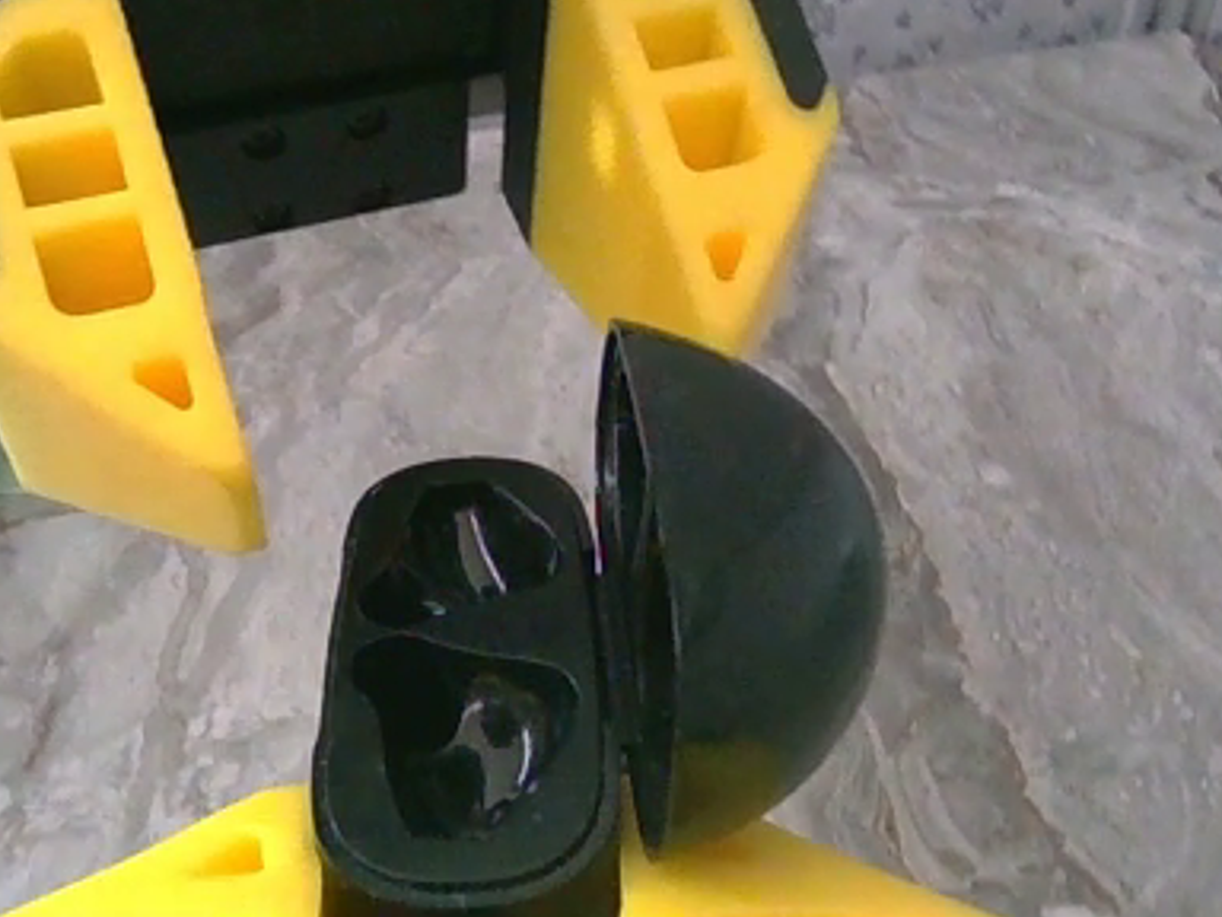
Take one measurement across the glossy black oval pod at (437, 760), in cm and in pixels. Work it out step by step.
True size: about 1.9 cm
Endpoints: (316, 760), (615, 760)
Apparent size = 615 - 316 = 299 px
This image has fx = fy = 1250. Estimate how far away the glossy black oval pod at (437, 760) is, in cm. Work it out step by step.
Depth = focal length * true size / apparent size = 1250 * 1.9 / 299 = 7.9 cm
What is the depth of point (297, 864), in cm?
7.9
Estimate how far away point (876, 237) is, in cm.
58.8
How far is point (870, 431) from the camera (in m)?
0.470
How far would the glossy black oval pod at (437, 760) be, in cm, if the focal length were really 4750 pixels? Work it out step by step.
Depth = focal length * true size / apparent size = 4750 * 1.9 / 299 = 30.2 cm
